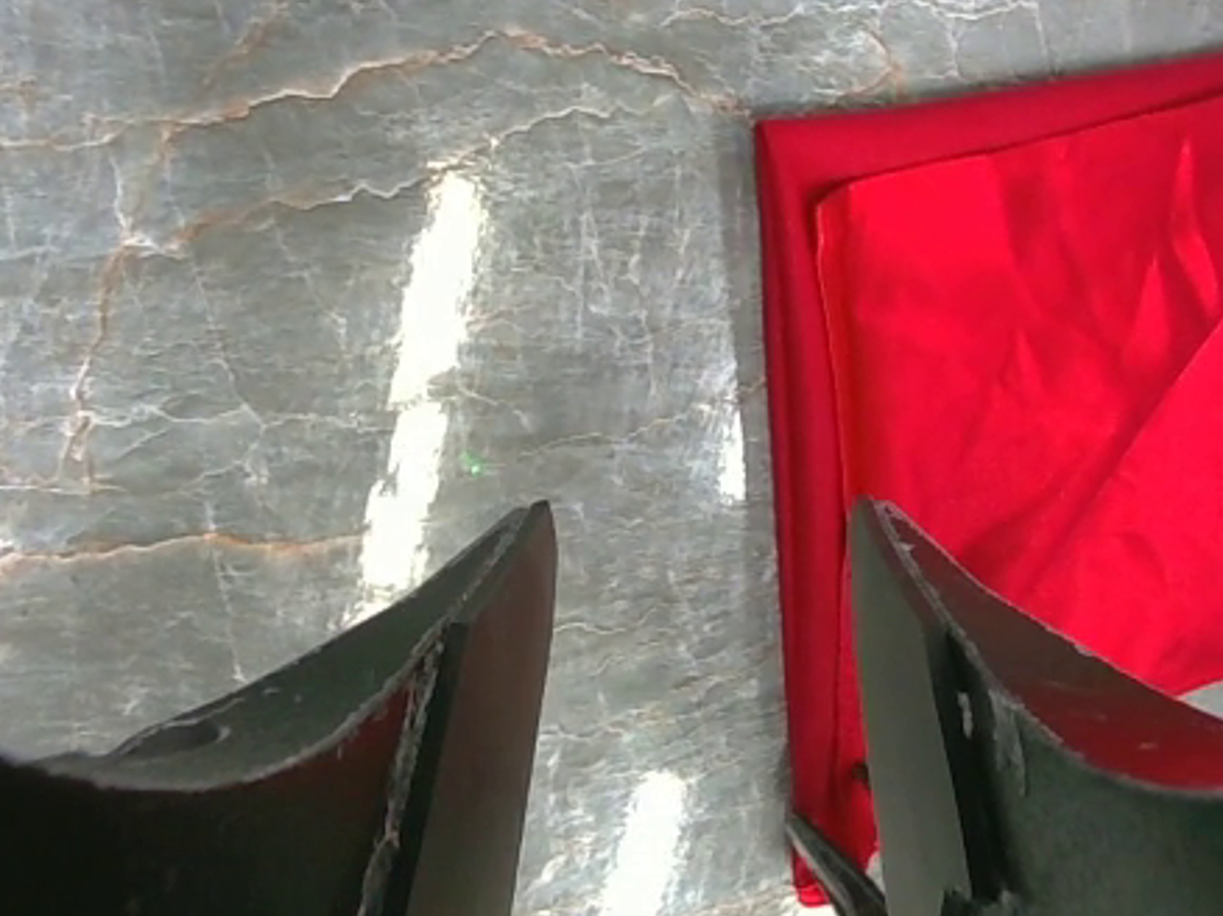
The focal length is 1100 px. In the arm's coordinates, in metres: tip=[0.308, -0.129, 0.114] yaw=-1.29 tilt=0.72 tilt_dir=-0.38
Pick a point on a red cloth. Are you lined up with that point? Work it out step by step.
Red cloth: at (1065, 303)
Where the gripper would land if lowered straight down: (471, 339)
Error right in the picture: about 0.170 m
Error up in the picture: about -0.013 m (measured parallel to the ground, though from here the point appears above the landing spot)
Picture right, in the arm's axes = (cos(yaw), sin(yaw)) = (cos(-1.29), sin(-1.29)) = (0.277, -0.961)
Picture up, in the arm's axes = (-sin(yaw), cos(yaw)) = (0.961, 0.277)
Move = error right * picture right + error up * picture up = 0.170 * (0.277, -0.961) + (-0.013) * (0.961, 0.277) = (0.035, -0.167) m
Goal = tip + move = (0.308, -0.129) + (0.035, -0.167) = (0.343, -0.296) m
Length of the move = sqrt(0.035^2 + (-0.167)^2) = 0.171 m
Lined up (within 0.02 m)? 0.171 >= 0.02, so no
